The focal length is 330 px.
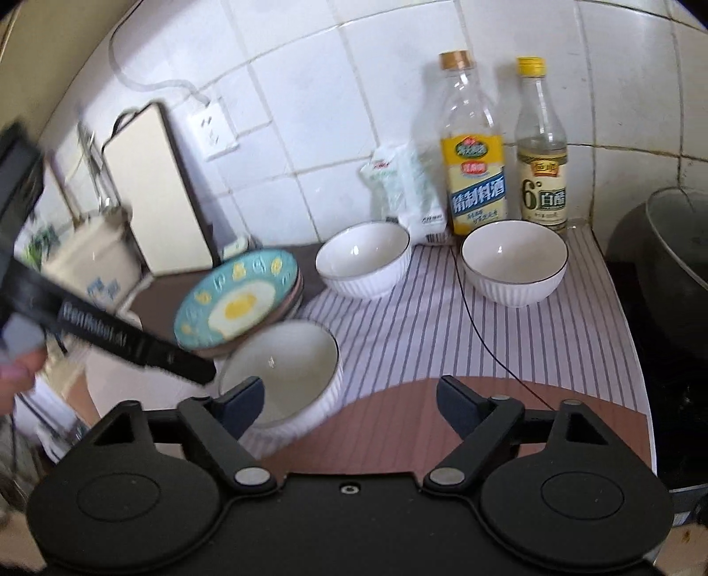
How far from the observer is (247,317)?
0.410 m

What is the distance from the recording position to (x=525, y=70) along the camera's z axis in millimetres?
241

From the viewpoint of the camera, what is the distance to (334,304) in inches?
16.29

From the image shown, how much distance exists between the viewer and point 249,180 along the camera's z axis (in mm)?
510

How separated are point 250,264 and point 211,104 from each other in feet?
0.902

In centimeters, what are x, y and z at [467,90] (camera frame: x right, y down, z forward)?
(13.0, -23.9, 28.7)

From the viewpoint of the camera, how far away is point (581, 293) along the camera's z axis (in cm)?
30.1

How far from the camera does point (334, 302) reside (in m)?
0.416

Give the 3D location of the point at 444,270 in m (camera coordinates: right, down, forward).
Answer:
(0.117, -0.047, 0.395)

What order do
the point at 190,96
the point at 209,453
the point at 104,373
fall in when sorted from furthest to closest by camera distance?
the point at 104,373 > the point at 190,96 > the point at 209,453

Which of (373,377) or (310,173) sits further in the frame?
(310,173)

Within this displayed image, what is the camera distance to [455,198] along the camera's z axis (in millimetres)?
363

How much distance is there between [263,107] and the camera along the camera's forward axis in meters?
0.407

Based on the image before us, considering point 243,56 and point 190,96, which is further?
point 190,96

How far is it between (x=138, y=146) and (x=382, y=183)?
48.0cm

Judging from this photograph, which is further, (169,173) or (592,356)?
(169,173)

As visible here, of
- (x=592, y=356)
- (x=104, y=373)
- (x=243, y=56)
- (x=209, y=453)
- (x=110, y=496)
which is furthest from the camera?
(x=104, y=373)

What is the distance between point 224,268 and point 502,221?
398 mm

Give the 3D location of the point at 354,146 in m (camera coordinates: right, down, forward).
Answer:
(0.006, -0.225, 0.421)

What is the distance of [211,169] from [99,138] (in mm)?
356

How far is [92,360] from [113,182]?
0.396 meters

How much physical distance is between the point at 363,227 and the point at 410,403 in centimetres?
23.7

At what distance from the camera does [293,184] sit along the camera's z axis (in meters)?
0.496
